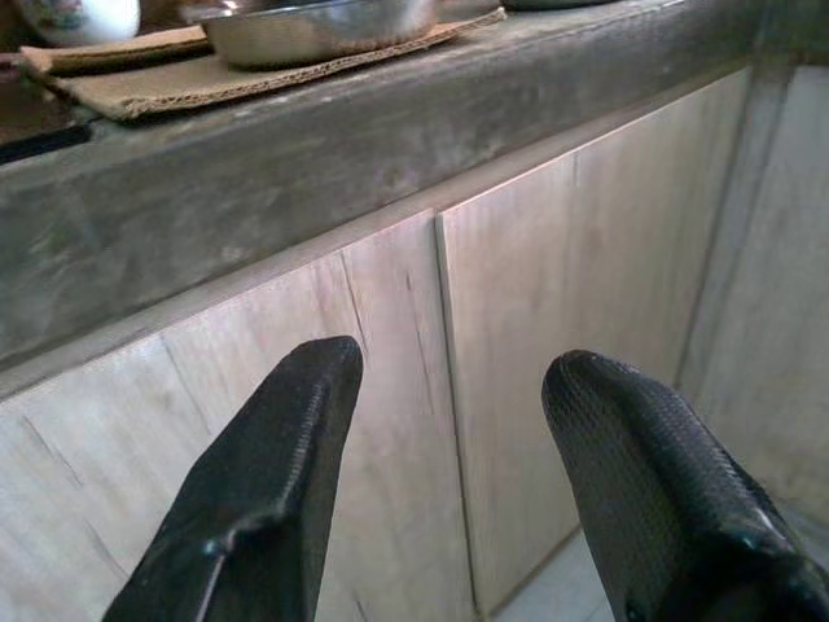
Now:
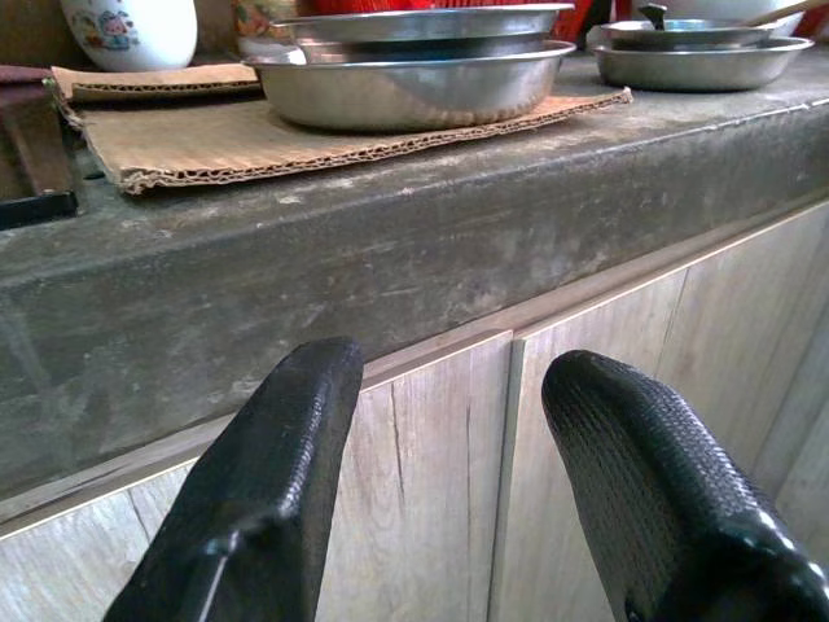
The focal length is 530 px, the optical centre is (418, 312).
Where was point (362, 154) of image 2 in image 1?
[291, 77]
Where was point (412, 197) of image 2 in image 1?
[332, 103]
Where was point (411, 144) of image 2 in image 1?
[328, 67]
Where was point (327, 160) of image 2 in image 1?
[266, 83]
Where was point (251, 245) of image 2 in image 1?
[221, 144]
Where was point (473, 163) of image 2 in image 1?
[378, 77]
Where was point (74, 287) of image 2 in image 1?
[108, 177]
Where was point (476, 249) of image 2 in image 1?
[388, 141]
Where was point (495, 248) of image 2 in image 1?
[404, 140]
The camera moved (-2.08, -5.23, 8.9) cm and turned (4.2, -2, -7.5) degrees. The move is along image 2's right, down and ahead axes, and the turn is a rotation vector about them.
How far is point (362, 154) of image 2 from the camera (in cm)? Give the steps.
In image 1: (291, 77)
Lens distortion: small
Corrected for the turn = (291, 77) rotated by (-4.2, 2, 7.5) degrees = (342, 111)
Shift in y = 111 - 154 = -43 px
Pixels from centre = 111 - 312 = -201 px
Depth = (focal length * move down - pixels from centre * move ahead) / shift = (530 * (-5.23) - (-201) * 8.9) / (-43) = (-2771.9 - (-1788.9)) / (-43) = -983 / (-43) = 22.9 cm
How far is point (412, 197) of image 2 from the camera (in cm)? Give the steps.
In image 1: (332, 103)
Lens distortion: small
Corrected for the turn = (332, 103) rotated by (-4.2, 2, 7.5) degrees = (377, 140)
Shift in y = 140 - 197 = -57 px
Pixels from centre = 140 - 312 = -172 px
Depth = (focal length * move down - pixels from centre * move ahead) / shift = (530 * (-5.23) - (-172) * 8.9) / (-57) = (-2771.9 - (-1530.8)) / (-57) = -1241.1 / (-57) = 21.8 cm
